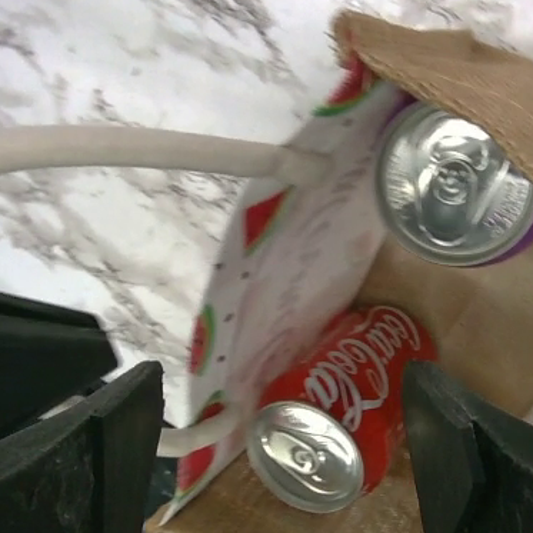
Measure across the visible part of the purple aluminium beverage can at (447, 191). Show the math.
Physical span ~ 5.6 cm
Edges: (386, 130), (510, 254)
Span in pixels = sqrt((510 - 386)**2 + (254 - 130)**2) = 175 px
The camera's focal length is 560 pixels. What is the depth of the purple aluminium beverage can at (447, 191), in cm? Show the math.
Distance from the camera = focal length * physical span / span in pixels = 560 * 5.6 / 175 = 17.9 cm
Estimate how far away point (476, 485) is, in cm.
8.9
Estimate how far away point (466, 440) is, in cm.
9.5
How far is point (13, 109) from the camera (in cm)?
41.0
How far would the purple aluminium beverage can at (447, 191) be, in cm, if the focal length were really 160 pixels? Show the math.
Distance from the camera = focal length * physical span / span in pixels = 160 * 5.6 / 175 = 5.1 cm
